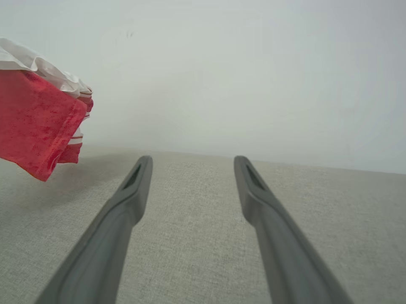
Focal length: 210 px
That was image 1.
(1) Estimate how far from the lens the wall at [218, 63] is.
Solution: about 49.3 centimetres
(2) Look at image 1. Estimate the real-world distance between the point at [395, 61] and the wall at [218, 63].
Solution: about 35.7 centimetres
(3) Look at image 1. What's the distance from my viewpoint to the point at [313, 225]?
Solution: about 24.8 centimetres
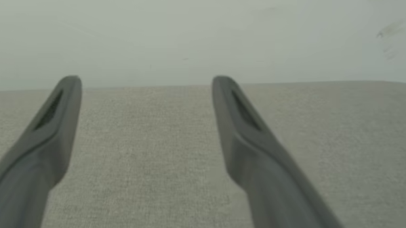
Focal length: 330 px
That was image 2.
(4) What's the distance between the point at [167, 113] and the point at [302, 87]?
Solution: about 20.0 centimetres
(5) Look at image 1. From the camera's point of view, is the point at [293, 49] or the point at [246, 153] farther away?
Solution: the point at [246, 153]
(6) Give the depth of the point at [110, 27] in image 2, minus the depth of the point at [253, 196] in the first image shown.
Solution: 52.1 centimetres
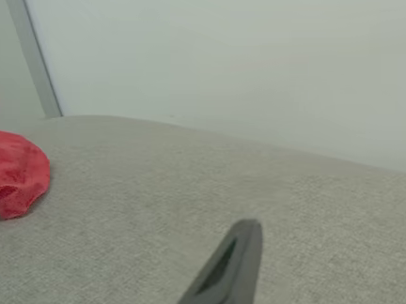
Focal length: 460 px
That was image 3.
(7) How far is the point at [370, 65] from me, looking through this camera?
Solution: about 51.6 centimetres
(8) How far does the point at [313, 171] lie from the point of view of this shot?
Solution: about 38.8 centimetres
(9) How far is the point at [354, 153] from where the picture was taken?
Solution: about 56.8 centimetres
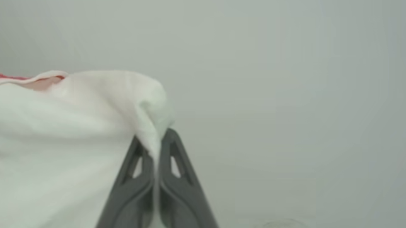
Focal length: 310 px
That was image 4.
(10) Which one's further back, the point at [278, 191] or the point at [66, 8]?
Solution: the point at [278, 191]
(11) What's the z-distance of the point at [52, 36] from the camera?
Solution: about 43.8 centimetres
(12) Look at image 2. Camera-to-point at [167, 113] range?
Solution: about 41.9 centimetres
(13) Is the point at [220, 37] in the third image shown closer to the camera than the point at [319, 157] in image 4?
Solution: no
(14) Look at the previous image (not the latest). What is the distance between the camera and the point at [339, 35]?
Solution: about 53.6 centimetres
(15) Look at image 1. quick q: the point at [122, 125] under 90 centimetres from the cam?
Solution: yes
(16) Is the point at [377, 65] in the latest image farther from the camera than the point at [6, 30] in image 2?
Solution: no
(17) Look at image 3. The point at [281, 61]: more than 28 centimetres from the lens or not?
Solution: yes
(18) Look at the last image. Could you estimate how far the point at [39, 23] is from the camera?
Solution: about 43.0 centimetres
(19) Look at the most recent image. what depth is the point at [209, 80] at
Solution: about 45.8 centimetres
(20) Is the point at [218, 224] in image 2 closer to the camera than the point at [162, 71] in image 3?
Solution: yes
